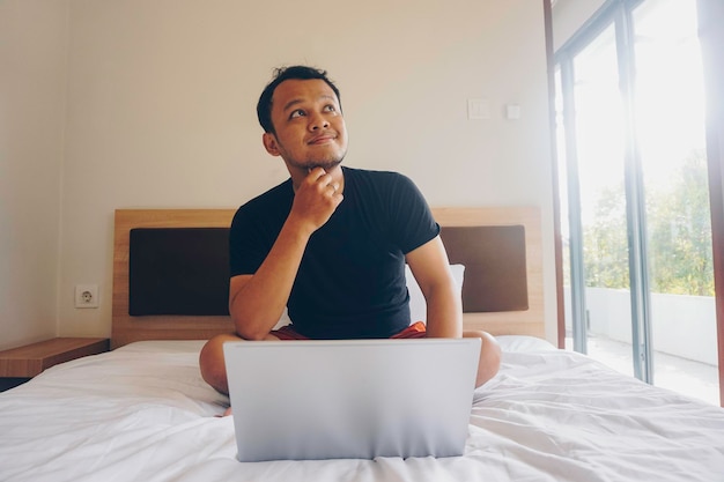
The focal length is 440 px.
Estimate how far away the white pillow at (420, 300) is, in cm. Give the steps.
Endpoints: (405, 279), (464, 279)
Actual span ≈ 22.0 cm
Span in pixels = 464 - 405 = 59 px
Depth = focal length * actual span / span in pixels = 440 * 22.0 / 59 = 164.1 cm
